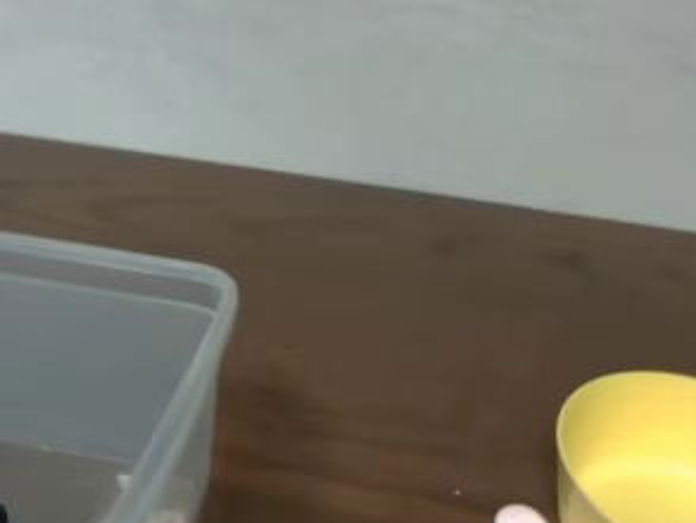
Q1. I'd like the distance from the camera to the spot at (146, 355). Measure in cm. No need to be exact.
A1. 31 centimetres

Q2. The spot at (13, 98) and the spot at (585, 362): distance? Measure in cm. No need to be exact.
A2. 48 centimetres

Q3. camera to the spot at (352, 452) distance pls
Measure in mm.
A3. 347 millimetres

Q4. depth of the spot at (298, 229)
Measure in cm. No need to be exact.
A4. 53 centimetres

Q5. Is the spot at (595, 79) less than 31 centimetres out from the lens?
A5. no

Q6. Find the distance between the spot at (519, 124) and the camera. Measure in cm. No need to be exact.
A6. 57 centimetres

